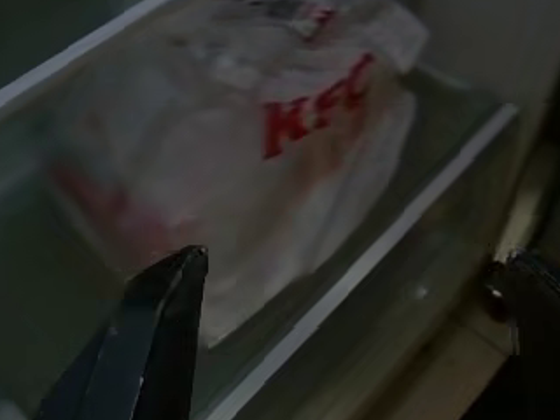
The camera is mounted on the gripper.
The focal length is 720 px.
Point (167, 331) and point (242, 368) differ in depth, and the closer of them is point (167, 331).
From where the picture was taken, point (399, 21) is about 48 centimetres away.
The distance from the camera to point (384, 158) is 50 centimetres.
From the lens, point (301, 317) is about 45 centimetres away.
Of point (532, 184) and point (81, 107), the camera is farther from point (532, 184).
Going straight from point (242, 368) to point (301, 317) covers 5 centimetres.
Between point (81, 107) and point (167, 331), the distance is 32 centimetres.
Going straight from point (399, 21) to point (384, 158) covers 9 centimetres.
